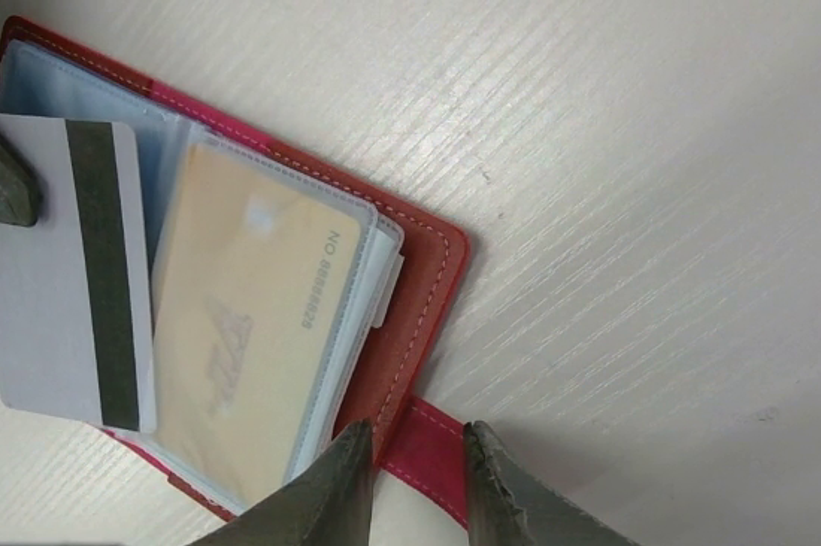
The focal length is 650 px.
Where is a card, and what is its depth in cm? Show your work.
Position in the image: (64, 276)
Endpoints: (51, 118), (68, 417)
Span in pixels = √((68 − 51)² + (417 − 118)²) = 299 px
Physical span ≈ 8.5 cm
Distance = focal length × physical span / span in pixels = 650 × 8.5 / 299 = 18.5 cm
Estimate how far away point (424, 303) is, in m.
0.150
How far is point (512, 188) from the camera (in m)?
0.142
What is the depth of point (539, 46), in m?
0.135
